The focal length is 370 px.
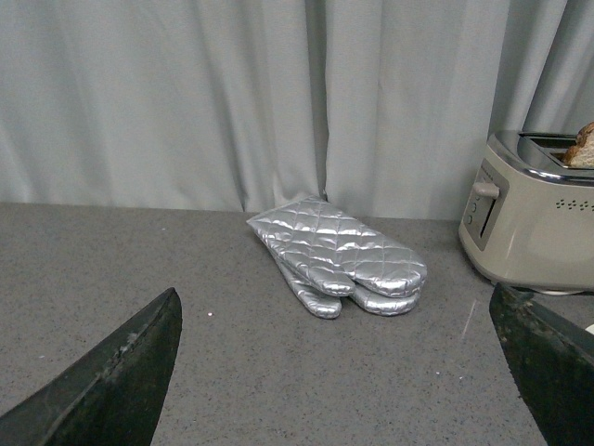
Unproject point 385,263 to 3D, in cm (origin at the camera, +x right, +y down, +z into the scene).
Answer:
(12.1, 4.7, 50.5)

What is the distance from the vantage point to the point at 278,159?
0.637 metres

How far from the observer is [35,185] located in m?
0.687

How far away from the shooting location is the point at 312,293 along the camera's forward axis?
487mm

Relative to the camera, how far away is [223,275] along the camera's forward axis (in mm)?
543

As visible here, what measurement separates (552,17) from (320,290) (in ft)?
1.574

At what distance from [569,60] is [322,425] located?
59.2 cm

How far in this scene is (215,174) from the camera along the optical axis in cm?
66.0

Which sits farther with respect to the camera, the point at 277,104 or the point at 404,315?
the point at 277,104

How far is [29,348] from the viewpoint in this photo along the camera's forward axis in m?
0.423

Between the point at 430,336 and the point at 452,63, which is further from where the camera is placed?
the point at 452,63

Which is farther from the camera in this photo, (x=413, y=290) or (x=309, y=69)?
(x=309, y=69)

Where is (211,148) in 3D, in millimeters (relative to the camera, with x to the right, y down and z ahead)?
(-146, -137, 632)

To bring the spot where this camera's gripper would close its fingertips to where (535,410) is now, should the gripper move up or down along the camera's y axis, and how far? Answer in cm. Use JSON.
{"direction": "down", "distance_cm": 2.3}

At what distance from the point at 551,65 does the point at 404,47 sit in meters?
0.220

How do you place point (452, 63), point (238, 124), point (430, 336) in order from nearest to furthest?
1. point (430, 336)
2. point (452, 63)
3. point (238, 124)

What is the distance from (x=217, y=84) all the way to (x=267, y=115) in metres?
0.092

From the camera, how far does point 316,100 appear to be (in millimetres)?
592

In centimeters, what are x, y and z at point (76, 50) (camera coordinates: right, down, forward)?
(-33.5, -27.1, 55.9)

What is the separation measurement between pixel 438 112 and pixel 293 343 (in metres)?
0.412

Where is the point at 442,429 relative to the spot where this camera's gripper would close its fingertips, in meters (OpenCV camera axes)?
(0.130, 0.176, 0.253)

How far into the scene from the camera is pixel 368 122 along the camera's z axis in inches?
22.92

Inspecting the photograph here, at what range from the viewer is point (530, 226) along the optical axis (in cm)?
46.3

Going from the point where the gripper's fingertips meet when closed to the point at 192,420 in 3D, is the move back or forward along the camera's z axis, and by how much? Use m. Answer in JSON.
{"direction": "forward", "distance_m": 0.255}

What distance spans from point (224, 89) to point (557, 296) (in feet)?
1.922

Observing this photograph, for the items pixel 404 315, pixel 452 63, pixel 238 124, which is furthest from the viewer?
pixel 238 124

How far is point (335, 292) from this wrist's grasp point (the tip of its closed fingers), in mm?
364
